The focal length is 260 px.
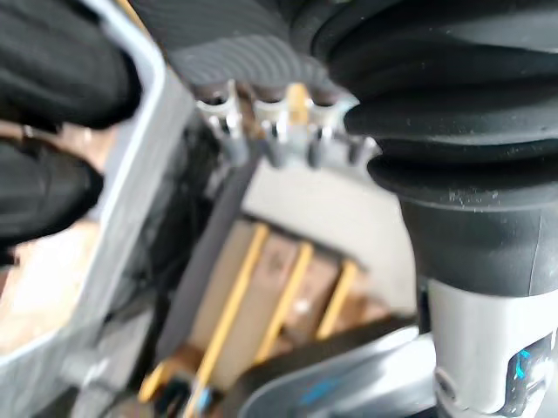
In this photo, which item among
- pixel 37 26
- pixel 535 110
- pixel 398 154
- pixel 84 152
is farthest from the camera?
pixel 84 152

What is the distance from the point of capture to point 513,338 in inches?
3.89

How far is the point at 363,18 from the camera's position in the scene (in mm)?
61

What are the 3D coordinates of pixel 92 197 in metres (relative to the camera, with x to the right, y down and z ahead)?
(-0.298, -0.029, 0.407)

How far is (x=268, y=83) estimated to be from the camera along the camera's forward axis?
104 mm

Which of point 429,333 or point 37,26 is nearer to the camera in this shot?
point 429,333

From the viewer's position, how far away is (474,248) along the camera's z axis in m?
0.086

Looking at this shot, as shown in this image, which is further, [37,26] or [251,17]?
[37,26]

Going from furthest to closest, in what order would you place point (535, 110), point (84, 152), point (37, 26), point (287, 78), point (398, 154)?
point (84, 152) > point (37, 26) > point (287, 78) > point (398, 154) > point (535, 110)

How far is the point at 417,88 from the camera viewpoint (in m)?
0.060

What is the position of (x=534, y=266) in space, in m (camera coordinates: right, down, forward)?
(0.082, 0.017, 0.087)

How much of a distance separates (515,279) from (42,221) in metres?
0.466

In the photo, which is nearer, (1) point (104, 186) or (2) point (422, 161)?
(2) point (422, 161)

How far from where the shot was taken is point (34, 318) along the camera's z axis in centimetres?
44.5

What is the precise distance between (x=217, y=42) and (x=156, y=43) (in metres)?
0.020

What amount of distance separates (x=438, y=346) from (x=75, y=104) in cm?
43.7

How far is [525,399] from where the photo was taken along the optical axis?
11.1 cm

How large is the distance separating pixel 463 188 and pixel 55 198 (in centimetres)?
44.4

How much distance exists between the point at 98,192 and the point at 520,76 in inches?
19.80

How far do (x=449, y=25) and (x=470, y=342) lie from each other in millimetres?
111

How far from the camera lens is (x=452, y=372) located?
117 mm

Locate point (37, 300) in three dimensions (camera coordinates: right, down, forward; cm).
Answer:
(-41.3, 14.1, 43.5)

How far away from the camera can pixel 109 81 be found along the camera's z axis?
357 mm
